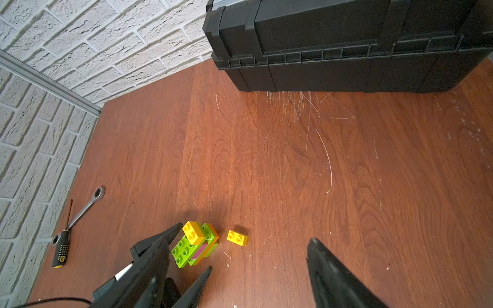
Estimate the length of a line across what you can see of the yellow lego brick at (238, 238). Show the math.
True size ≈ 3.7 cm
Endpoints: (227, 235), (247, 241)
Size in pixels = √((247 - 227)² + (241 - 235)²) = 21 px
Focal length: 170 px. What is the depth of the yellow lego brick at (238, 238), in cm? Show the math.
Depth = focal length × true size / size in pixels = 170 × 3.7 / 21 = 30.0 cm
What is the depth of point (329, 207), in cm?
28.0
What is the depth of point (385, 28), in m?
0.208
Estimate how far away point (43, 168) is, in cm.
63.0
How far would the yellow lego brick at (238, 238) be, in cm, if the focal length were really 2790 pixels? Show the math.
Depth = focal length × true size / size in pixels = 2790 × 3.7 / 21 = 491.6 cm
